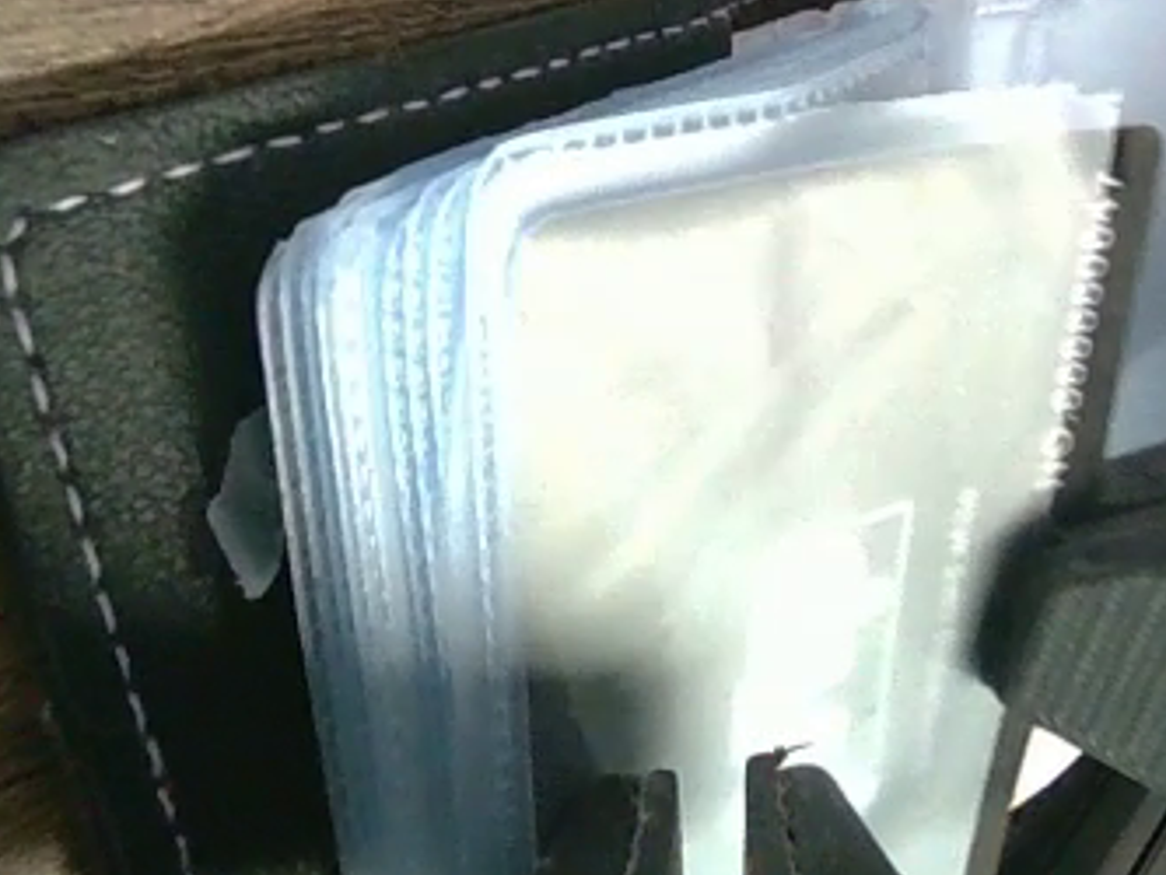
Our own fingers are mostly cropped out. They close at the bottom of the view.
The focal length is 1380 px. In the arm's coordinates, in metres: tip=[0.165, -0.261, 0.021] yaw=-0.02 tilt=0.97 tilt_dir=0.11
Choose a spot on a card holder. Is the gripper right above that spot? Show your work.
Card holder: pixel (96, 250)
Going straight down, the gripper lands at: (668, 831)
Gap right in the image ≈ -0.031 m
Gap up in the image ≈ 0.047 m
Image right, in the arm's axes = (cos(yaw), sin(yaw)) = (cos(-0.02), sin(-0.02)) = (1.000, -0.020)
Image up, in the arm's axes = (-sin(yaw), cos(yaw)) = (0.020, 1.000)
Move = gap right × image right + gap up × image up = -0.031 × (1.000, -0.020) + 0.047 × (0.020, 1.000) = (-0.030, 0.048) m
Target = tip + move = (0.165, -0.261) + (-0.030, 0.048) = (0.135, -0.213) m
Length of the move = √((-0.030)² + 0.048²) = 0.057 m
Lined up (within 0.02 m)? 0.057 ≥ 0.02, so no
